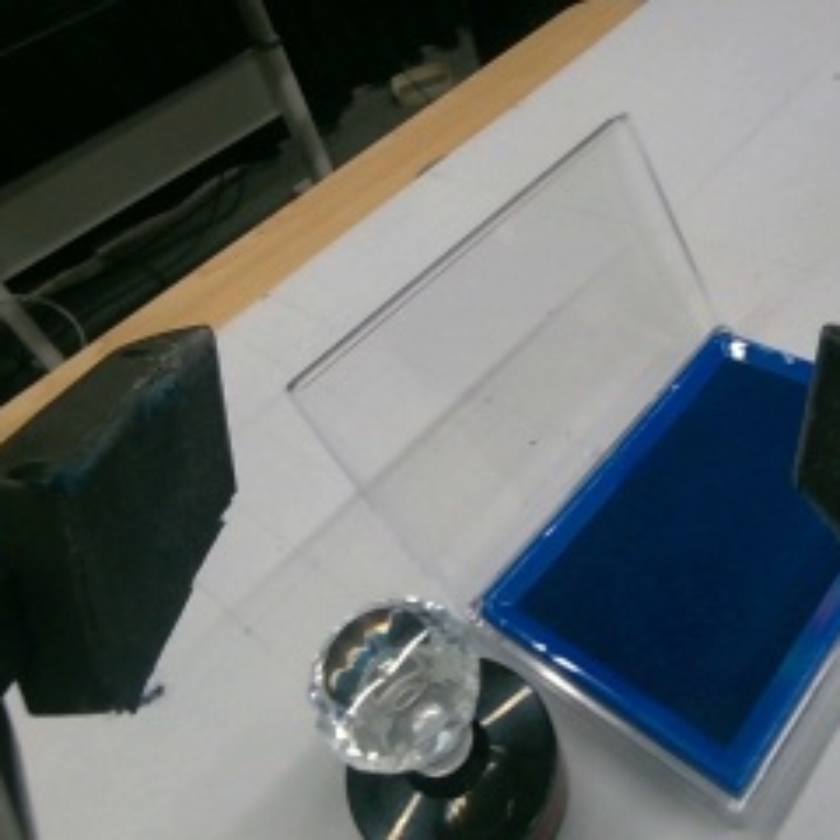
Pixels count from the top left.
> Let's figure out how wide the crystal knob at pixel (397, 670) is. Report lengths in inches. Reply in plain English.
About 1.3 in, judging by the image.
> Depth reading at the crystal knob at pixel (397, 670)? Report lengths in inches. Reply in plain English.
I'd estimate 5.7 in.
